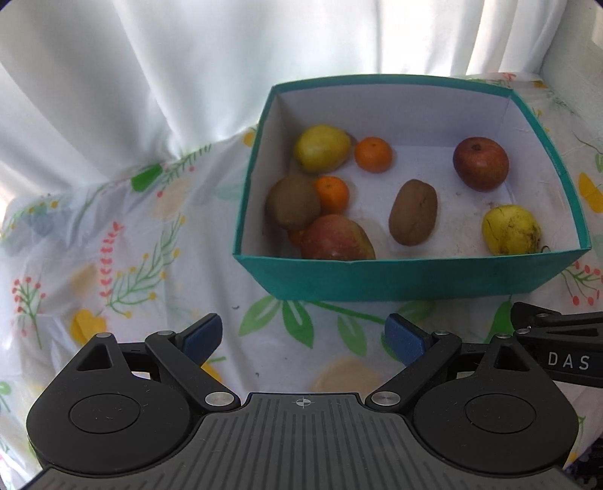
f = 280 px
Looking at this photo, what's the depth of the mandarin @ 331,194 in cm?
28.0 centimetres or so.
Depth to the spot at pixel 363,270, please. (Unit: cm)
Depth: 17.6 centimetres.
Estimate the distance between the camera and the spot at pixel 434,255. (Unit: cm)
Close to 26.5 centimetres.
What's the distance from my viewpoint to the red-yellow apple @ 335,239 in cm?
The depth is 22.0 centimetres.
Compared to the spot at pixel 234,42, how much farther from the lens is the spot at pixel 393,41 in cm?
Looks like 4.1 centimetres.
Give me the range from the camera to the spot at pixel 308,15. (Unit: cm)
Around 25.6 centimetres.
